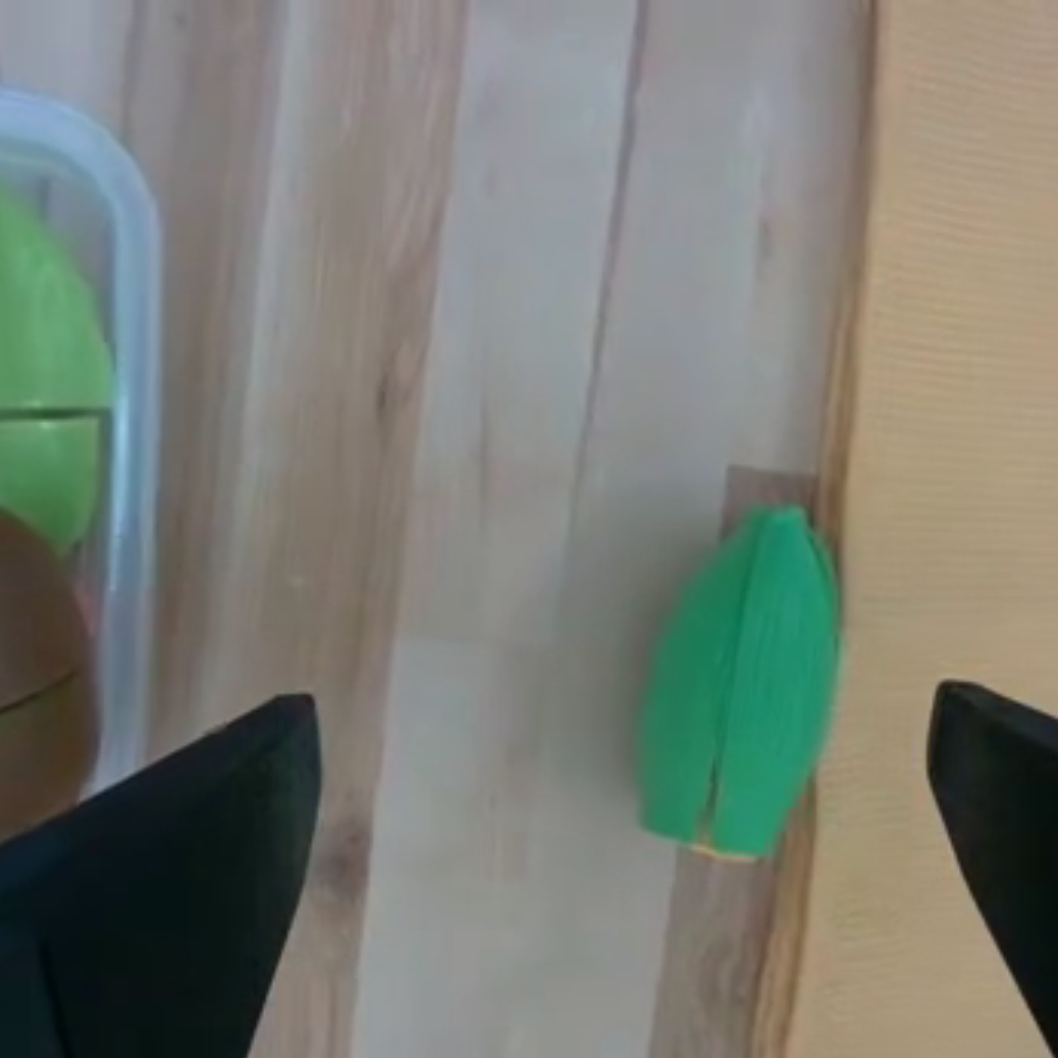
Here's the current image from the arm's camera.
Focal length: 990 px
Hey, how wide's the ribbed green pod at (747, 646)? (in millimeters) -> 45 mm
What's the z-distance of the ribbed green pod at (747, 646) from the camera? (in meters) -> 0.240 m
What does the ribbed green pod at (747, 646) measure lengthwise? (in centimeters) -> 8.7 cm
